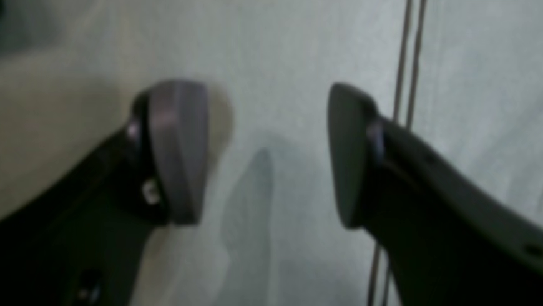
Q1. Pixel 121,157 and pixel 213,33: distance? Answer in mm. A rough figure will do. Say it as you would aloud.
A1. eighty-two millimetres

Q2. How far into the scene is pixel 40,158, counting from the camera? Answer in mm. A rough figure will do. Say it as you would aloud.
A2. one hundred thirty-six millimetres

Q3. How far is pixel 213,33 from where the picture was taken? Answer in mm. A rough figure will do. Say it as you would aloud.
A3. one hundred forty-two millimetres

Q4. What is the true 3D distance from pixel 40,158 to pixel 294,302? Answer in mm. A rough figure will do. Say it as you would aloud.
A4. one hundred thirty-four millimetres

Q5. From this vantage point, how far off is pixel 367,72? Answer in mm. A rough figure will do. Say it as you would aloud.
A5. one hundred sixty-three millimetres

